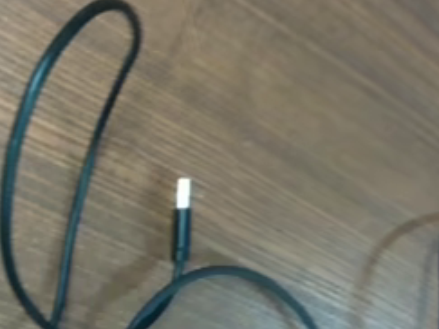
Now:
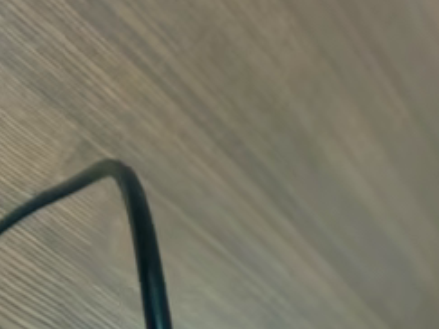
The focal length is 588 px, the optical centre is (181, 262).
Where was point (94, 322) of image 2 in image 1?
[251, 181]
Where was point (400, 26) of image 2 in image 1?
out of view
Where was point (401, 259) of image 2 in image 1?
out of view
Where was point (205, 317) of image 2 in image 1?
[367, 166]
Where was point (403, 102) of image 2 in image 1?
out of view
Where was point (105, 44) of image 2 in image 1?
out of view
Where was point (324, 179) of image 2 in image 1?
out of view
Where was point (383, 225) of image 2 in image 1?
out of view
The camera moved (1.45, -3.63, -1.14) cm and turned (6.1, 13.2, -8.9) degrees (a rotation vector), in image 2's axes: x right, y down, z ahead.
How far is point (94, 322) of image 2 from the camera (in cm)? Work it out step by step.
In image 1: (251, 181)
Lens distortion: small
Without the rotation = (251, 181) rotated by (-6.1, -13.2, 8.9) degrees = (122, 245)
Disparity in y = 245 - 322 = -77 px
Pixels from centre = 245 - 262 = -17 px
Depth = (focal length · move down - pixels from centre · move ahead) / disparity = (588 · (-3.63) - (-17) · (-1.14)) / (-77) = (-2134.44 - 19.38) / (-77) = -2153.82 / (-77) = 28.0 cm
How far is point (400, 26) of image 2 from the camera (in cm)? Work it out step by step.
In image 1: out of view, so can't triangulate
Depth by eye ≈ 40.6 cm
